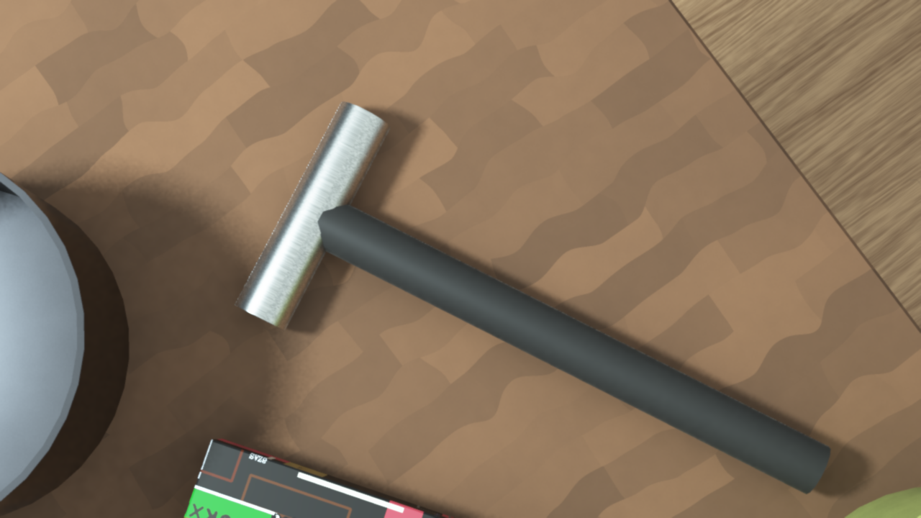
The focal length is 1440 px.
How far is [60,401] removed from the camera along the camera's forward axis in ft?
2.267

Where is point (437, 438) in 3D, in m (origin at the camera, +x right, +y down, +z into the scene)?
(-0.011, 0.086, 0.694)

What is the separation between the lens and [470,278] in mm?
679

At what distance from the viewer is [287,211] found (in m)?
0.684

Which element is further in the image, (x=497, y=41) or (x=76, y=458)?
(x=497, y=41)

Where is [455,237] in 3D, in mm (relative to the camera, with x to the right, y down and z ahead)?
(-3, -11, 705)

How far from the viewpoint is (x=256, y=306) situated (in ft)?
2.211

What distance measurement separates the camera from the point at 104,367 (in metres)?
0.647

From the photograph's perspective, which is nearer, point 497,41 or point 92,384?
point 92,384

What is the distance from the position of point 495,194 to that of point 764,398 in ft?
0.536

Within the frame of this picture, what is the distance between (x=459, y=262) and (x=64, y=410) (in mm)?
194

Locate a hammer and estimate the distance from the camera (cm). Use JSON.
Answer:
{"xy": [496, 308], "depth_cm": 67.5}

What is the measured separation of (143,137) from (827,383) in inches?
13.95

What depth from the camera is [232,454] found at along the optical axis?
0.660 meters

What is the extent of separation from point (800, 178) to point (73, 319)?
360mm

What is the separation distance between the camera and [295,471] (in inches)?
25.97

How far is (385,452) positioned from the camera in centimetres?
69.3
